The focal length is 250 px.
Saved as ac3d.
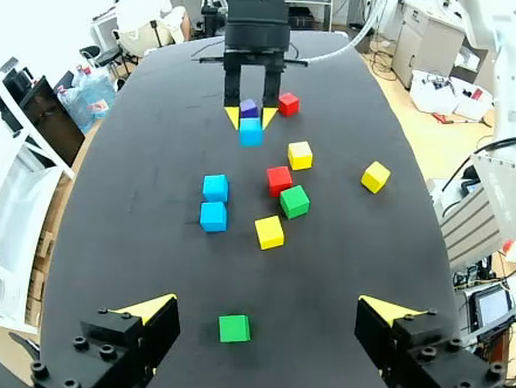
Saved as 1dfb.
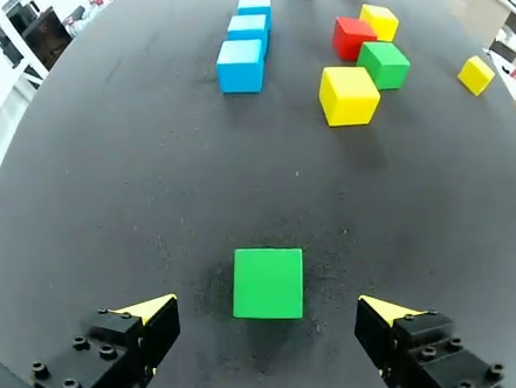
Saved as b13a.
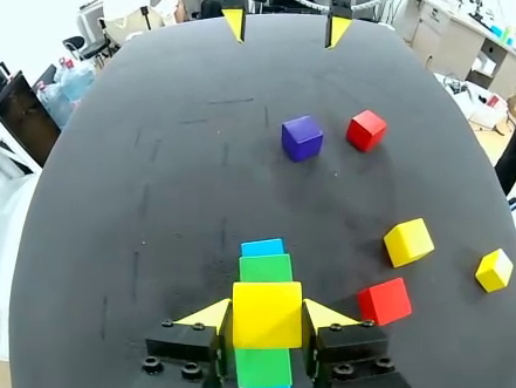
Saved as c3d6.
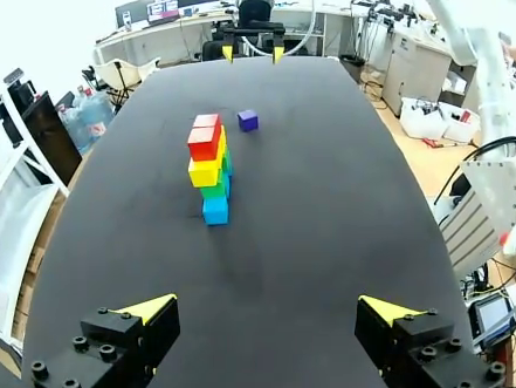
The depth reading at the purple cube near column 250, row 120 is 470 mm.
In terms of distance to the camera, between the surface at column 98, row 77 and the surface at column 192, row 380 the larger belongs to the surface at column 98, row 77.
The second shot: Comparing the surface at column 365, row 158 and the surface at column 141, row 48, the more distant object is the surface at column 141, row 48.
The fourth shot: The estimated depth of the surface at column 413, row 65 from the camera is 1488 mm.
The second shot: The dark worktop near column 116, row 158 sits 170 mm from the camera.
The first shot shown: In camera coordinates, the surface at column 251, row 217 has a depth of 352 mm.
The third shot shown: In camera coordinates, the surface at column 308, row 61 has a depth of 358 mm.
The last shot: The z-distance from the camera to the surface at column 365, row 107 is 546 mm.
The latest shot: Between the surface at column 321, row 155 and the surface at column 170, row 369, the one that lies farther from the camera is the surface at column 321, row 155.
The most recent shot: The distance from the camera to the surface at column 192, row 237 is 339 mm.
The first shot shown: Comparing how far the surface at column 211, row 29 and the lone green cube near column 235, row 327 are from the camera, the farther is the surface at column 211, row 29.
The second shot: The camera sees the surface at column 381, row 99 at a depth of 170 mm.
